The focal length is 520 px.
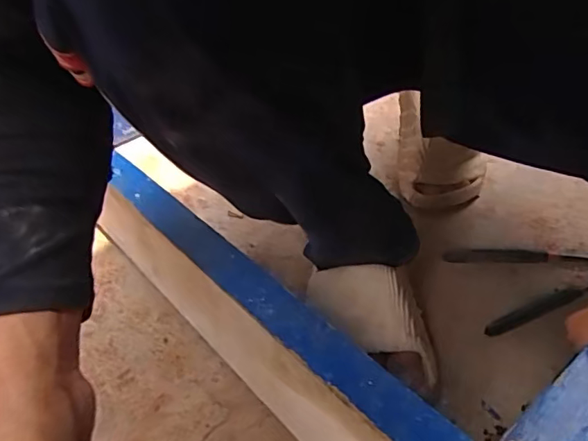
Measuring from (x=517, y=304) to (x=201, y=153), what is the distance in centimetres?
43.8

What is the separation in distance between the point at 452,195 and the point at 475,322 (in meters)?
0.23

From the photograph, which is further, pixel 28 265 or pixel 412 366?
pixel 412 366

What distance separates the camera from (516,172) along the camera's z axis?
773mm

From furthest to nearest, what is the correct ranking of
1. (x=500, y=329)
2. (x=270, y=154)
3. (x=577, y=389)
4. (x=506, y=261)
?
(x=506, y=261) → (x=500, y=329) → (x=577, y=389) → (x=270, y=154)

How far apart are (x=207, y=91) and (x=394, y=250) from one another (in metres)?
0.31

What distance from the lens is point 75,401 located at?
11.38 inches

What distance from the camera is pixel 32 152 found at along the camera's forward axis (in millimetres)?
318

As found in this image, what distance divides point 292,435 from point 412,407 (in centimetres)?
18.2

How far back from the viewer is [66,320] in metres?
0.31

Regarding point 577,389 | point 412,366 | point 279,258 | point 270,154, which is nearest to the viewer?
point 270,154

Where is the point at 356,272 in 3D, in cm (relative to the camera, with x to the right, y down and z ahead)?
(6.4, 5.4, 52.9)

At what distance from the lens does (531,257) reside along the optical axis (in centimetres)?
62.1

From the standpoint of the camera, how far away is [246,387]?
20.92 inches

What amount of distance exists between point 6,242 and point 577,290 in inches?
22.08

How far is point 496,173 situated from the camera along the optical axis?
0.77 m

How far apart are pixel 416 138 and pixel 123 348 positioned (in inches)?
19.06

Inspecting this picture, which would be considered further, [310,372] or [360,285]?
[360,285]

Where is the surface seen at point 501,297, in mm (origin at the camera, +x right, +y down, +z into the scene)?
(238, 88, 586)

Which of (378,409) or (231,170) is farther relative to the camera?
(378,409)

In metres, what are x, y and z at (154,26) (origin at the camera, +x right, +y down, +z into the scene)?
(-0.060, -0.083, 0.222)

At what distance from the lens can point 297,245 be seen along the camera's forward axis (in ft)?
2.30

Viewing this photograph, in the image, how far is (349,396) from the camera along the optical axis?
13.84 inches
